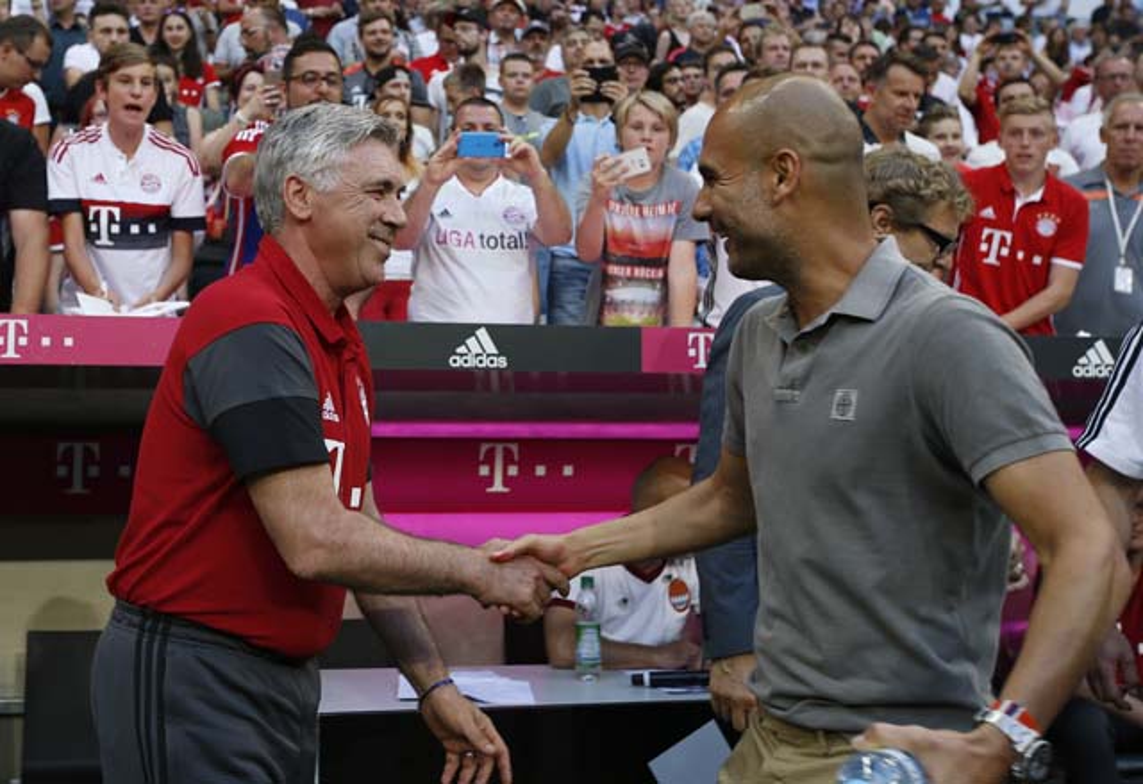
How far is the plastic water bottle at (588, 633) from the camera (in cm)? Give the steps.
Opposite edges: (589, 574), (588, 679)
Real span ≈ 37.8 cm
Span in the image = √((589 − 588)² + (679 − 574)²) = 105 px
Focal length ≈ 1660 px
Depth = focal length × real span ÷ span in the image = 1660 × 37.8 ÷ 105 = 597.6 cm
